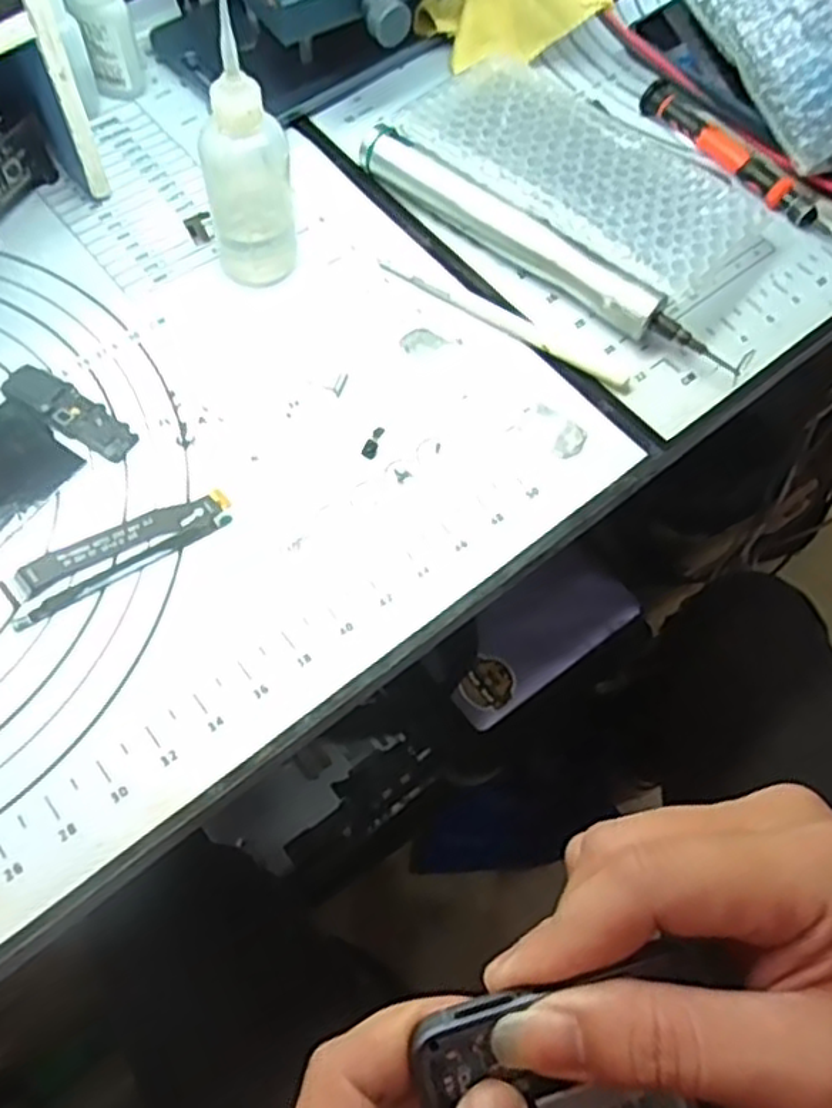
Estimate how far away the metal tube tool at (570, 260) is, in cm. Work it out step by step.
Edge pixels: (361, 143), (739, 374)
Real size parallel to the image plane ~ 21.1 cm
Size in pixels = sqrt((739 - 361)**2 + (374 - 143)**2) = 443 px
Focal length ~ 840 px
Distance from the camera = focal length * real size / size in pixels = 840 * 21.1 / 443 = 40.0 cm
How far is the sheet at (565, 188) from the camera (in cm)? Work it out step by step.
Edge pixels: (446, 82), (746, 270)
Real size parallel to the image plane ~ 17.7 cm
Size in pixels = sqrt((746 - 446)**2 + (270 - 82)**2) = 354 px
Distance from the camera = focal length * real size / size in pixels = 840 * 17.7 / 354 = 42.0 cm
